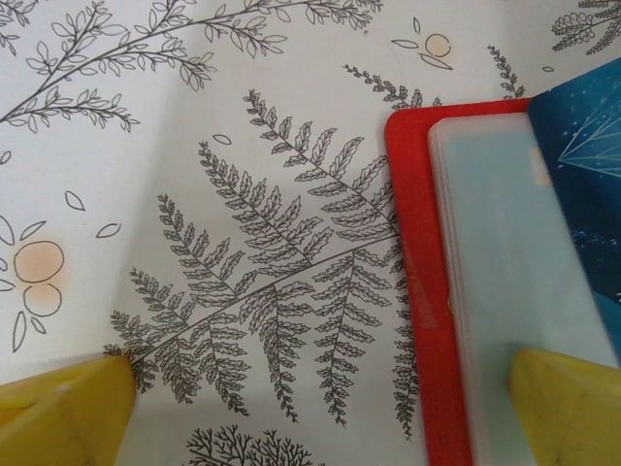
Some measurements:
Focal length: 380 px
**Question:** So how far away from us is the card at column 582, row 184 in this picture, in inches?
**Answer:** around 4 inches

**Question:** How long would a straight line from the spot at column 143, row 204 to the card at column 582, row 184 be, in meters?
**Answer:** around 0.12 meters

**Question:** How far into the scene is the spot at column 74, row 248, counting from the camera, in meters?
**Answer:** around 0.10 meters

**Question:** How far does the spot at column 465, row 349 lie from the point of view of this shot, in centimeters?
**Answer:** around 10 centimeters

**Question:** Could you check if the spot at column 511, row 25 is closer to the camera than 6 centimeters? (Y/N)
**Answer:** N

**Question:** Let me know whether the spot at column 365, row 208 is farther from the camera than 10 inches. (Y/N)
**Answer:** N

